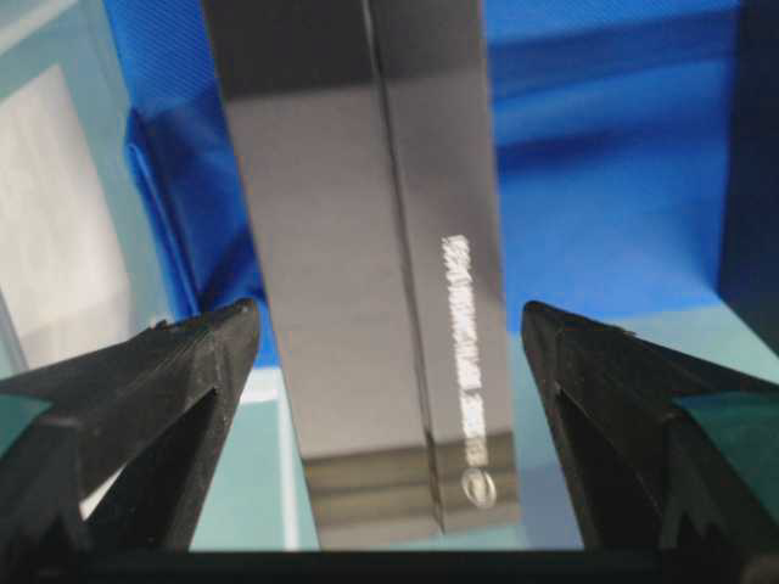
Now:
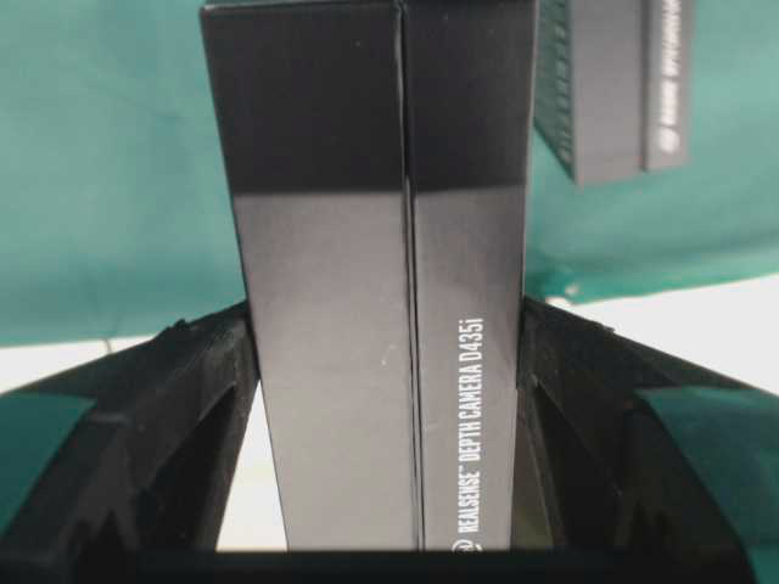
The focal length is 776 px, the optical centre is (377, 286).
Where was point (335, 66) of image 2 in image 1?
out of view
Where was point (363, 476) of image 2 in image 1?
out of view
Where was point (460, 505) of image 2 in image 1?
out of view
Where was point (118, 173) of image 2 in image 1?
out of view
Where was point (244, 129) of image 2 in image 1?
moved
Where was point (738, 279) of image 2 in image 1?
out of view
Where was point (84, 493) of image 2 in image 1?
on the gripper
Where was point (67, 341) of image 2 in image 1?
out of view
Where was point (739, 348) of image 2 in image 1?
out of view
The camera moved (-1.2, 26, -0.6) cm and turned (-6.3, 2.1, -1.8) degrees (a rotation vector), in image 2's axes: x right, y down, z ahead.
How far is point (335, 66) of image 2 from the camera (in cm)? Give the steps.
In image 1: out of view, so can't triangulate
Estimated depth: about 12.7 cm
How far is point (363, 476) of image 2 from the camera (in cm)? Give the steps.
In image 1: out of view, so can't triangulate
Estimated depth: about 16.7 cm
